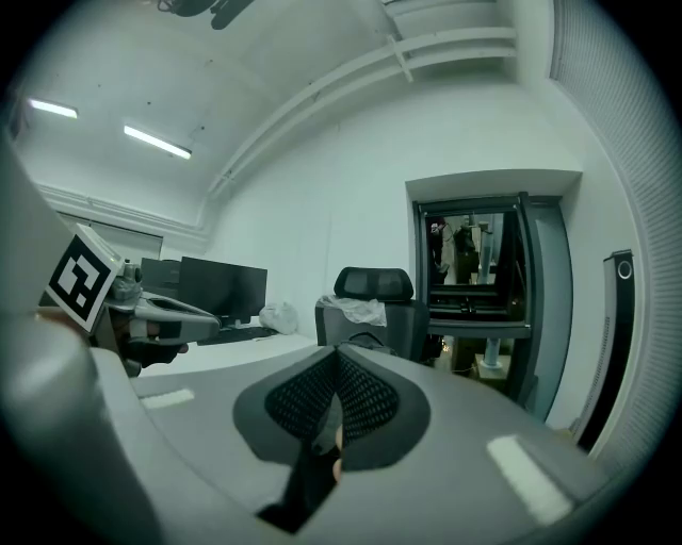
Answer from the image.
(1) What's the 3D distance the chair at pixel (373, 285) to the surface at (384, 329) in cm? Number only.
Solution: 20.4
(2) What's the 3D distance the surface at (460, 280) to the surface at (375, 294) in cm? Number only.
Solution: 90.8
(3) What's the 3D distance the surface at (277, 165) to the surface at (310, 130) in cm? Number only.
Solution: 62.5
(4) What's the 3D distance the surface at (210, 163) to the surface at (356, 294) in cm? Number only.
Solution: 375.7
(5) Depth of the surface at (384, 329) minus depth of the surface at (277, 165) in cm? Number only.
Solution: -121.3
